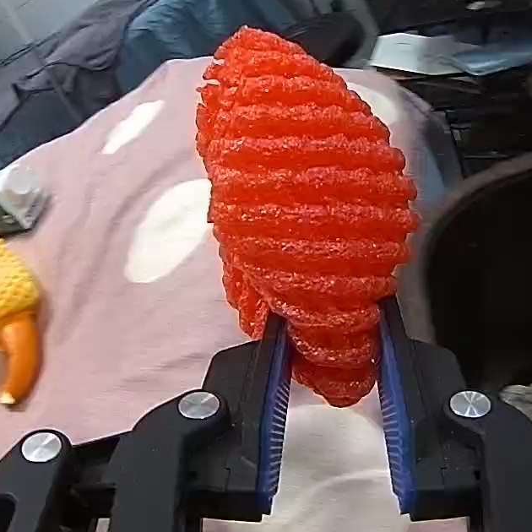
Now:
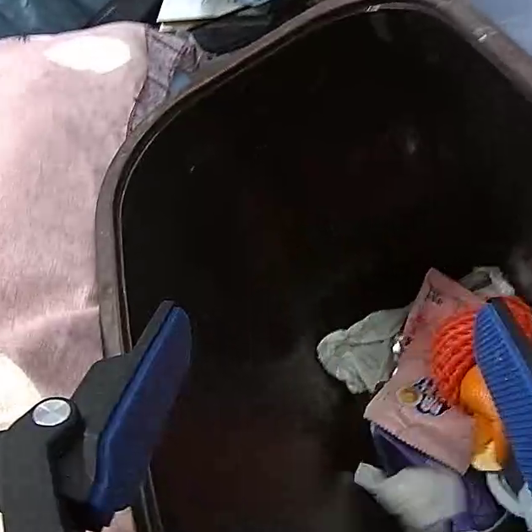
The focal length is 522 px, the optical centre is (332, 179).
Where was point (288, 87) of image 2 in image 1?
out of view
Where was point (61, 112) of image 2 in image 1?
hidden
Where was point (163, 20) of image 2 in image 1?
[377, 65]
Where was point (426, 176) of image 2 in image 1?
out of view
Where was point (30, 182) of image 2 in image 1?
hidden
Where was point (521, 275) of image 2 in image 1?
out of view
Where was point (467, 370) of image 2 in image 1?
out of view
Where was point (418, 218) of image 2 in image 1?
out of view
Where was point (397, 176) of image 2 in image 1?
out of view
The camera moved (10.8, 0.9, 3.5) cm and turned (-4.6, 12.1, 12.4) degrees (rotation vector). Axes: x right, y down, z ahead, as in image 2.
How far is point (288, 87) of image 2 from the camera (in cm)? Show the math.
Match in image 1: out of view, so can't triangulate
Depth by eye ≈ 29.7 cm
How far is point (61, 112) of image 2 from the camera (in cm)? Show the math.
Match in image 1: hidden, so can't triangulate
Depth by eye ≈ 28.7 cm
